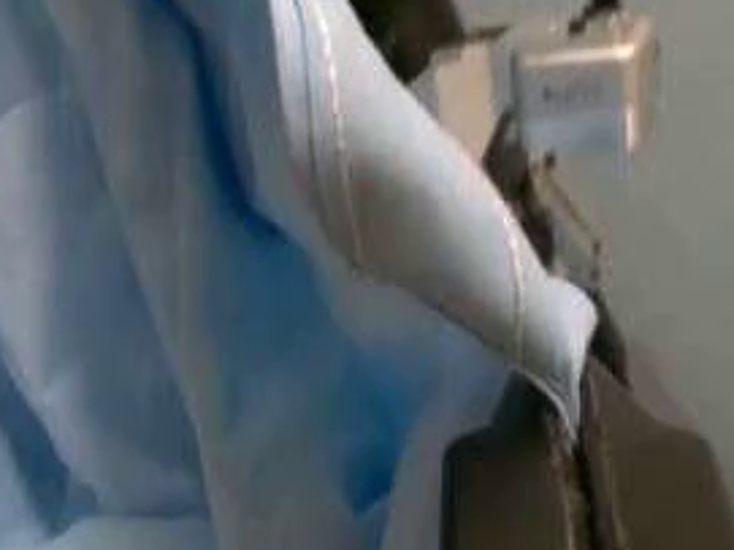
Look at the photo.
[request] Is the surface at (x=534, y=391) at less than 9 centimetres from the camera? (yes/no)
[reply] no
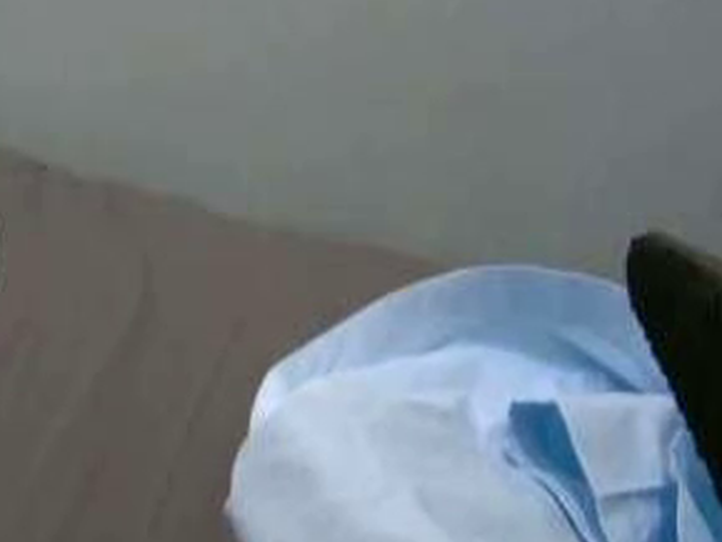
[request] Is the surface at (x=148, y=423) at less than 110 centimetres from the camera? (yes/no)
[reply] yes
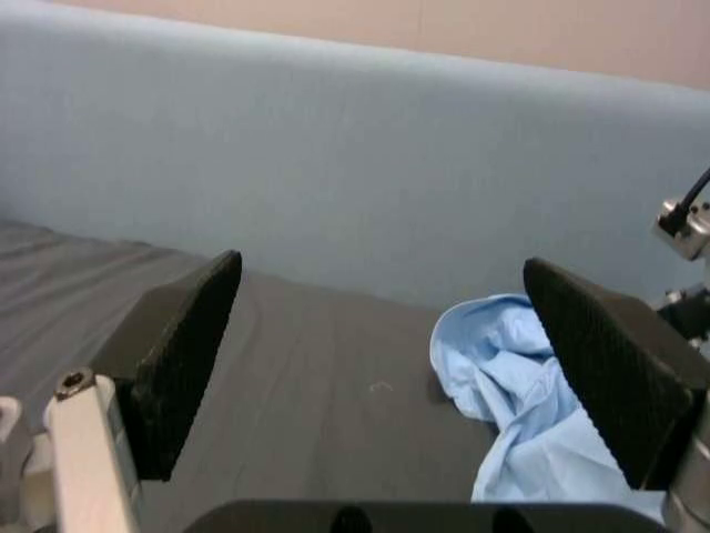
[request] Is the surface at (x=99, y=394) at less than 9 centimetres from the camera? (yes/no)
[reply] yes
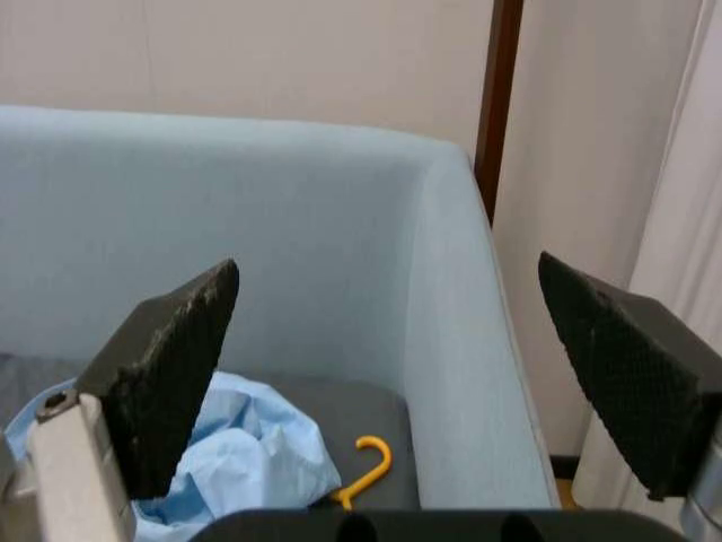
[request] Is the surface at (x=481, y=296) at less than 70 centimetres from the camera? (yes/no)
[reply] yes
